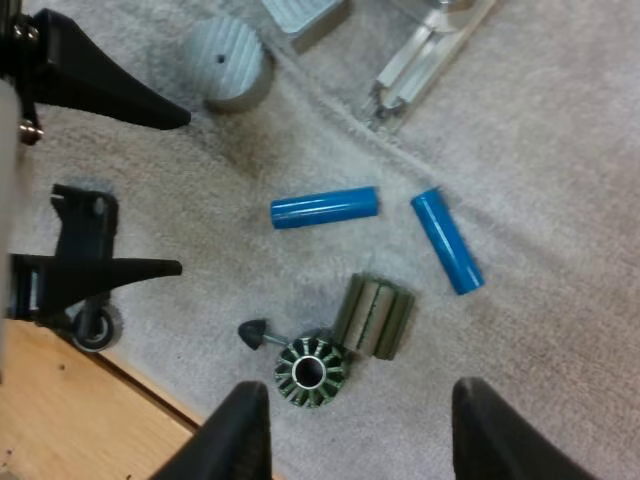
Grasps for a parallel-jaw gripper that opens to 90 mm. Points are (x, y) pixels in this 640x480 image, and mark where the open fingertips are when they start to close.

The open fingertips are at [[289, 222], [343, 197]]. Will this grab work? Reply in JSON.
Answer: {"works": false, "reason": "too_narrow"}

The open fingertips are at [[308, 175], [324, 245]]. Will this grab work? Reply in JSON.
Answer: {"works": true}

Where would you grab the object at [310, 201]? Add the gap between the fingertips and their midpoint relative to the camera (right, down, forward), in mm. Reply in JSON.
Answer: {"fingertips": [[321, 176], [329, 241]], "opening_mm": 41, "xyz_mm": [-1, -25, 377]}

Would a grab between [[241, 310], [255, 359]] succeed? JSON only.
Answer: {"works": true}

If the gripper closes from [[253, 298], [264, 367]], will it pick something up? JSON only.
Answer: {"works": false, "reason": "blocked"}

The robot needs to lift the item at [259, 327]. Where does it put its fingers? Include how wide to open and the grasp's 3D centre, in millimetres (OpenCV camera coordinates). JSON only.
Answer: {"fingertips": [[237, 363], [280, 301]], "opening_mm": 48, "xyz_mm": [-43, 52, 382]}

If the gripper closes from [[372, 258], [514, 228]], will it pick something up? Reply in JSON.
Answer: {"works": false, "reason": "blocked"}

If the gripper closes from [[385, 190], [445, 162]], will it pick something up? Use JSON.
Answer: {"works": false, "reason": "misses"}

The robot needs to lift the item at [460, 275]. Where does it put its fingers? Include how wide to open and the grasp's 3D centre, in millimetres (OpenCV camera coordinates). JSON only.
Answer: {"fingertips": [[416, 255], [476, 227]], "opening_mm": 39, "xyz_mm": [72, -5, 367]}

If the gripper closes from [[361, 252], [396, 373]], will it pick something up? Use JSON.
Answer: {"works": true}

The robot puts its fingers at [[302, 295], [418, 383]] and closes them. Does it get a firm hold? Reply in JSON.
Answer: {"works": true}

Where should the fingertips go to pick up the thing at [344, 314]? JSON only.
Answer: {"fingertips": [[290, 311], [411, 365]]}

